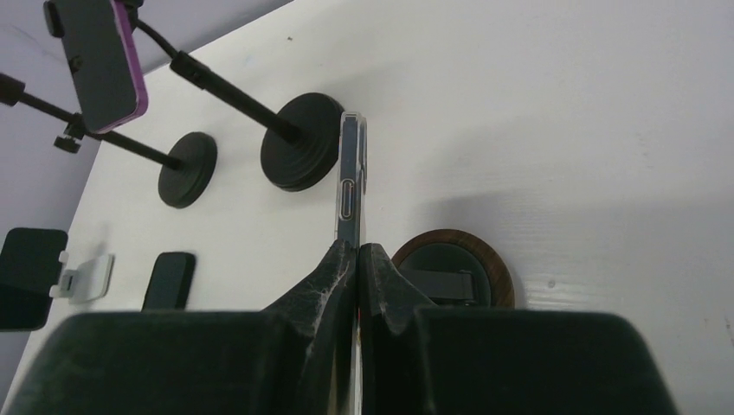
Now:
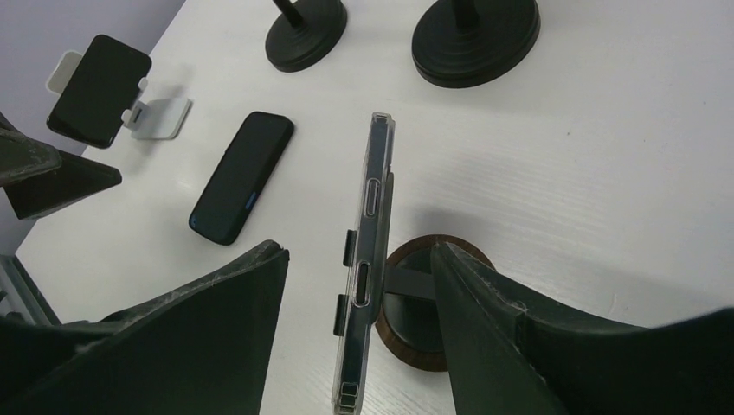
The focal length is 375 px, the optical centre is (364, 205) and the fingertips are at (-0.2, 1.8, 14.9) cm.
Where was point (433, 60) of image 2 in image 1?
[280, 174]
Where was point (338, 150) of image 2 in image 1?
[230, 269]
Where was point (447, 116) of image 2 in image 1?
[301, 215]
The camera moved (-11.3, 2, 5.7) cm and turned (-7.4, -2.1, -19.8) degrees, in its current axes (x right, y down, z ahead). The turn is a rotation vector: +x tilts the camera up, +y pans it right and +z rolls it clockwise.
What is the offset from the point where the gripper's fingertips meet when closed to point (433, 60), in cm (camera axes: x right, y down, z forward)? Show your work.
In image 1: (280, 174)
Lens distortion: small
Without the rotation = (280, 174) rotated by (7.4, 2.1, 19.8) degrees = (316, 101)
Disparity in x = 316 - 433 = -117 px
Pixels from centre = 316 - 364 = -48 px
Depth = (focal length * move right - pixels from centre * move ahead) / disparity = (375 * (-11.3) - (-48) * 5.7) / (-117) = (-4237.5 - (-273.6)) / (-117) = -3963.9 / (-117) = 33.9 cm
Right of the camera = (x - centre x) * depth / focal length = (433 - 364) * 33.9 / 375 = 6.2 cm
Down from the camera = (y - centre y) * depth / focal length = (60 - 205) * 33.9 / 375 = -13.1 cm
Offset = (right, down, depth) - fingertips = (6.2, -13.1, 33.9) - (-0.2, 1.8, 14.9) = (6.4, -14.9, 19.0) cm
Between the fingers? no
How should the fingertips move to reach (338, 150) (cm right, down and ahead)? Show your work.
In image 1: (230, 269)
Lens distortion: small
Without the rotation = (230, 269) rotated by (7.4, 2.1, 19.8) degrees = (241, 175)
Disparity in x = 241 - 338 = -97 px
Pixels from centre = 241 - 364 = -123 px
Depth = (focal length * move right - pixels from centre * move ahead) / disparity = (375 * (-11.3) - (-123) * 5.7) / (-97) = (-4237.5 - (-701.1)) / (-97) = -3536.4 / (-97) = 36.5 cm
Right of the camera = (x - centre x) * depth / focal length = (338 - 364) * 36.5 / 375 = -2.5 cm
Down from the camera = (y - centre y) * depth / focal length = (150 - 205) * 36.5 / 375 = -5.4 cm
Offset = (right, down, depth) - fingertips = (-2.5, -5.4, 36.5) - (-0.2, 1.8, 14.9) = (-2.3, -7.2, 21.6) cm
Between the fingers? no
